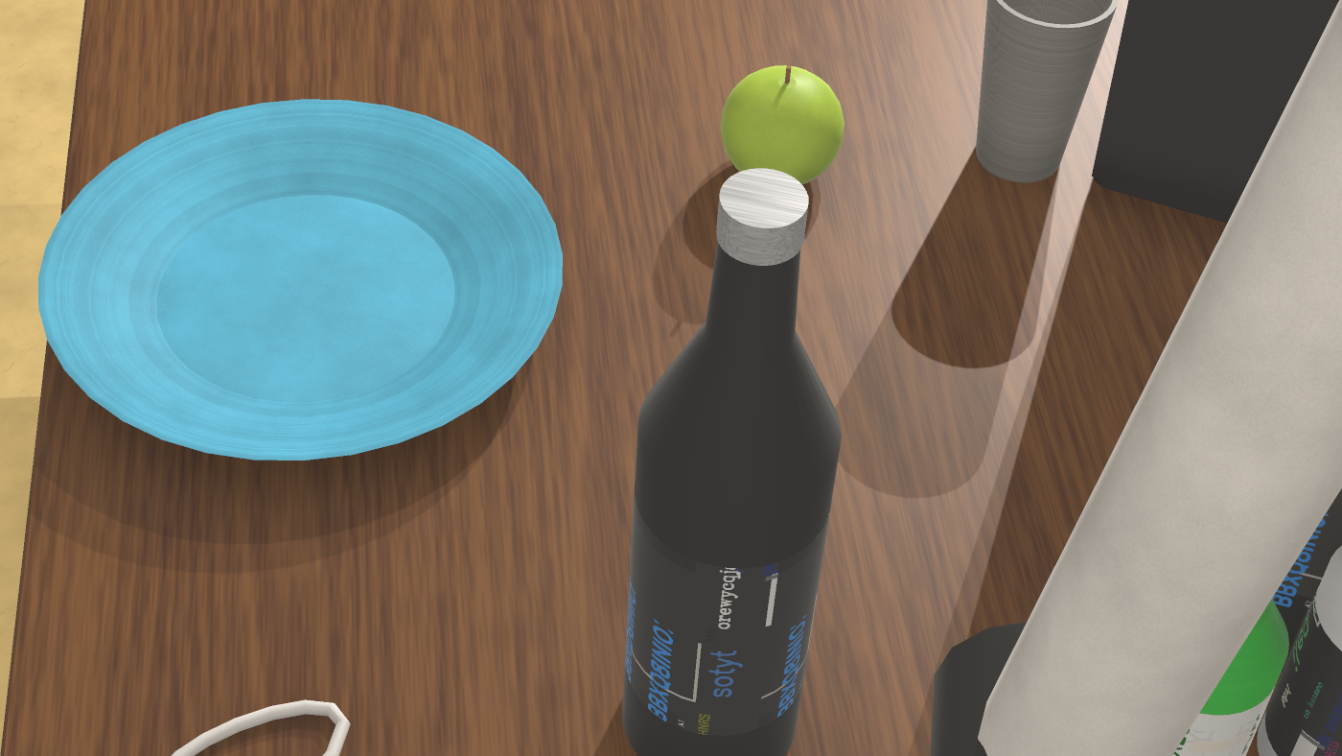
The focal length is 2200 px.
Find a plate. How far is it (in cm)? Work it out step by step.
Position in the image: (300, 279)
Opposite edges: (38, 279), (562, 279)
Span in pixels = 562 - 38 = 524 px
Physical span ~ 25.8 cm
Depth = focal length * physical span / span in pixels = 2200 * 25.8 / 524 = 108.3 cm
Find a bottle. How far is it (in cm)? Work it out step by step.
Position in the image: (731, 501)
Opposite edges: (637, 458), (836, 469)
Span in pixels = sqrt((836 - 637)**2 + (469 - 458)**2) = 199 px
Physical span ~ 7.3 cm
Depth = focal length * physical span / span in pixels = 2200 * 7.3 / 199 = 80.7 cm
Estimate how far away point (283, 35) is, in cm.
126.1
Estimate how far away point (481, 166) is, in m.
1.161
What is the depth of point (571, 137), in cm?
121.2
